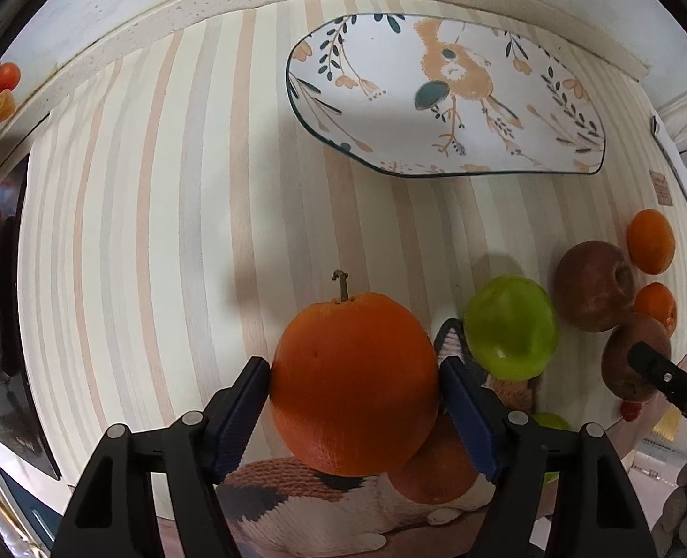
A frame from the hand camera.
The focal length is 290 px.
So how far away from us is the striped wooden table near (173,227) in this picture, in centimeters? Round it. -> Around 17 cm.
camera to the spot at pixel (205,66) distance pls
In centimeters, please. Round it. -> Around 18 cm.
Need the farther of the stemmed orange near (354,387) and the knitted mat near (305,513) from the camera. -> The knitted mat.
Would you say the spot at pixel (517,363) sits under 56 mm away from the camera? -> No.
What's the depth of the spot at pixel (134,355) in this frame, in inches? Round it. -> Around 6 in.
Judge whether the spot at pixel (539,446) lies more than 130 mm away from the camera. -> No.
